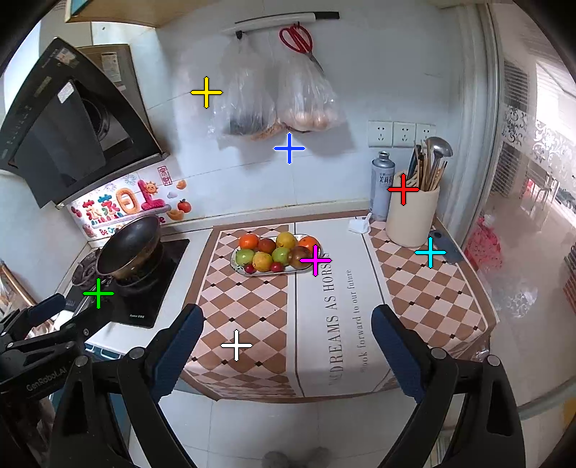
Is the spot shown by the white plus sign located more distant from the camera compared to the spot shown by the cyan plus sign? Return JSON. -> {"estimate": false}
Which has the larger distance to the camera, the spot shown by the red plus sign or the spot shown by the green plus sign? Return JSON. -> {"estimate": "spot shown by the green plus sign"}
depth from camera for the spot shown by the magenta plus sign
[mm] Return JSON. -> {"estimate_mm": 632}
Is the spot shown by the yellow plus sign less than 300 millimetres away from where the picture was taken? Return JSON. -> {"estimate": false}
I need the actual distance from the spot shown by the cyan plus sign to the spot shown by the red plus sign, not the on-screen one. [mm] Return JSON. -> {"estimate_mm": 235}
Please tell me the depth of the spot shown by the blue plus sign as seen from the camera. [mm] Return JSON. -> {"estimate_mm": 683}
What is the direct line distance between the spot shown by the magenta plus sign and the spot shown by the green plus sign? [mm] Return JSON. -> {"estimate_mm": 861}
